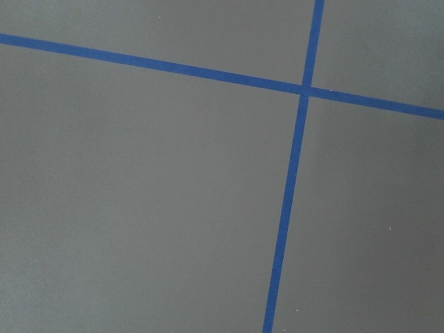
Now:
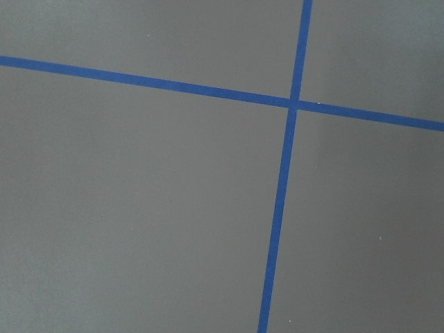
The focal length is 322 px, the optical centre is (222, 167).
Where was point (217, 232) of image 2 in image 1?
[225, 219]
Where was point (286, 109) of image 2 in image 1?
[298, 95]
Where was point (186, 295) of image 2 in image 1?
[192, 282]
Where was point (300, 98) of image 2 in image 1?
[312, 85]
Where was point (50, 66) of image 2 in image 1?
[58, 46]
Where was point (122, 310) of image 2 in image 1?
[127, 296]
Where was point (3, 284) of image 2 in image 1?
[7, 267]
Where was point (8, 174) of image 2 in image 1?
[14, 156]
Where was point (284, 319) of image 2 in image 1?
[291, 308]
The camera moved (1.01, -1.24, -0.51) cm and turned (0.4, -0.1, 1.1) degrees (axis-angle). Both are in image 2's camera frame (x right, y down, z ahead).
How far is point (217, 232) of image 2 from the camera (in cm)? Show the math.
In image 1: (225, 219)
Lens distortion: small
With the camera's turn undone = (225, 219) rotated by (-0.4, 0.1, -1.1) degrees = (227, 221)
Disparity in y = 221 − 232 = -11 px
Pixels from centre = 221 − 167 = 54 px
Depth = (focal length × move down − pixels from centre × move ahead) / disparity = (322 × (-1.24) − 54 × (-0.51)) / (-11) = (-399.28 − (-27.54)) / (-11) = -371.74 / (-11) = 33.8 cm
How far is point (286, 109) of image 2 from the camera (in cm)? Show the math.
In image 1: (298, 95)
Lens distortion: small
With the camera's turn undone = (298, 95) rotated by (-0.4, 0.1, -1.1) degrees = (297, 96)
Disparity in y = 96 − 109 = -13 px
Pixels from centre = 96 − 167 = -71 px
Depth = (focal length × move down − pixels from centre × move ahead) / disparity = (322 × (-1.24) − (-71) × (-0.51)) / (-13) = (-399.28 − 36.21) / (-13) = -435.49 / (-13) = 33.5 cm
